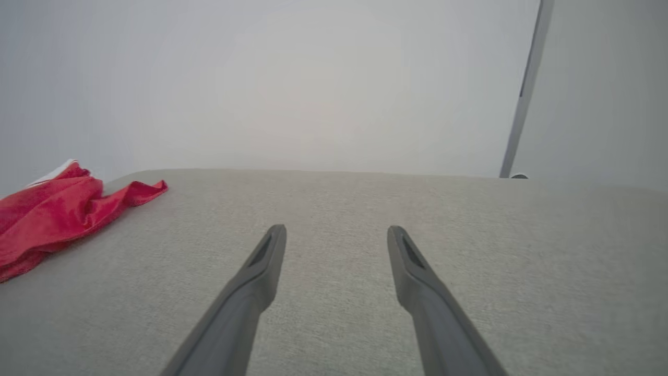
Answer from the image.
**Work out whether the surface at x=56, y=82 or the surface at x=284, y=290 is the more distant one.**
The surface at x=56, y=82

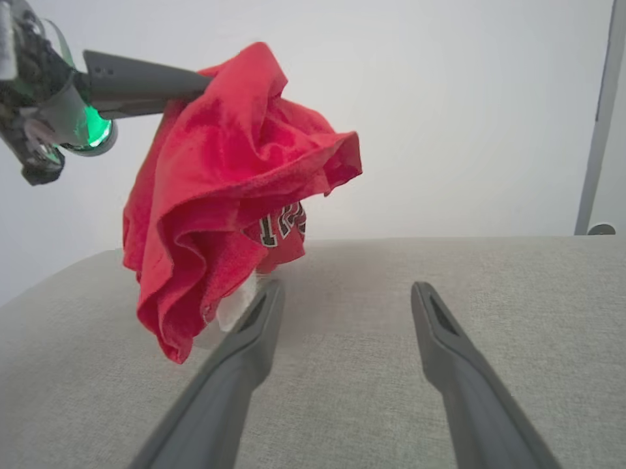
**Work out whether the surface at x=477, y=122 or the surface at x=319, y=421 is the more distant one.**
The surface at x=477, y=122

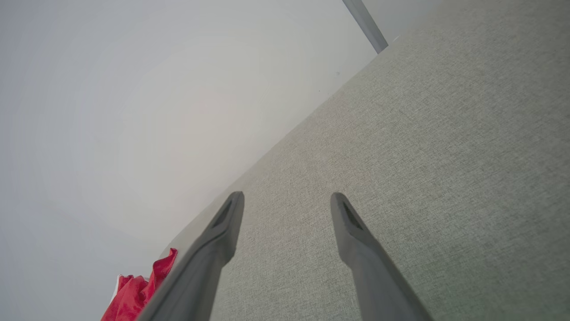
**Work out whether the surface at x=255, y=193 or the surface at x=480, y=218 is the more distant one.**
The surface at x=255, y=193

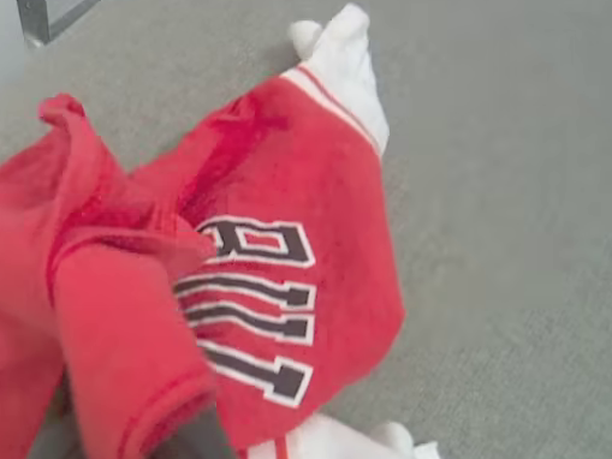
**Work out whether the surface at x=605, y=357 or the surface at x=379, y=381 is the more distant one.**
The surface at x=605, y=357

